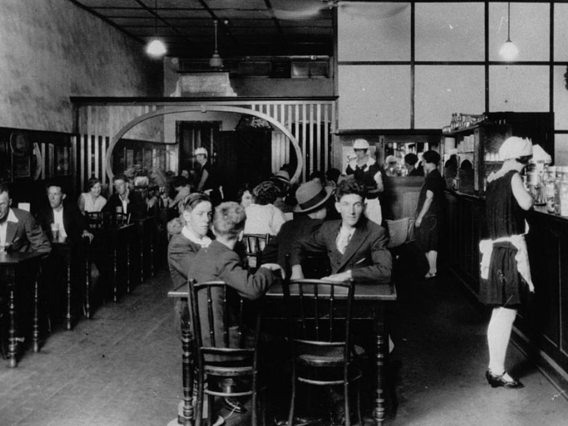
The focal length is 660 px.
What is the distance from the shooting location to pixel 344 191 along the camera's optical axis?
428cm

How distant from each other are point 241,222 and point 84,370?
2.23 metres

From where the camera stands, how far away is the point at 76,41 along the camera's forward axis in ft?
33.3

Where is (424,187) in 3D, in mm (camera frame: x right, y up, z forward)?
(1833, 336, 8534)

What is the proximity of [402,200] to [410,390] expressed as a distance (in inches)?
211

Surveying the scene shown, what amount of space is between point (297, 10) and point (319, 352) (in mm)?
7953

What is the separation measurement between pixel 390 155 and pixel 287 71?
502cm

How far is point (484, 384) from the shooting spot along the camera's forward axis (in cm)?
470

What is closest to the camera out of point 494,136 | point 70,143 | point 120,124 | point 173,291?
point 173,291

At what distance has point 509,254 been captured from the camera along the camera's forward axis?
4.47 metres

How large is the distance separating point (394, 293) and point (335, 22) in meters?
7.19

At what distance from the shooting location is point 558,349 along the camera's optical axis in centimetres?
458

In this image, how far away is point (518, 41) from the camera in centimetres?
1005

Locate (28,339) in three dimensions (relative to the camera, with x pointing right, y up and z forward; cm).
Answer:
(-230, -114, 592)

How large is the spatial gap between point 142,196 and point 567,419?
648 cm

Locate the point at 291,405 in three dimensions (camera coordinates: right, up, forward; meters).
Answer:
(0.05, -1.11, 3.76)

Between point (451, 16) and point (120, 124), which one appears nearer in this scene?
point (451, 16)

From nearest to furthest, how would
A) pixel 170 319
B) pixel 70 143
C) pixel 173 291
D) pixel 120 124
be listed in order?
pixel 173 291, pixel 170 319, pixel 70 143, pixel 120 124

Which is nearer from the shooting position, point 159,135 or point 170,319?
point 170,319

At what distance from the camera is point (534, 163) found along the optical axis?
7276 mm

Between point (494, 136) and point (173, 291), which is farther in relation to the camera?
point (494, 136)

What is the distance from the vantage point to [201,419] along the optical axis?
12.2ft

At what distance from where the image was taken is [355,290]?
3.86 metres
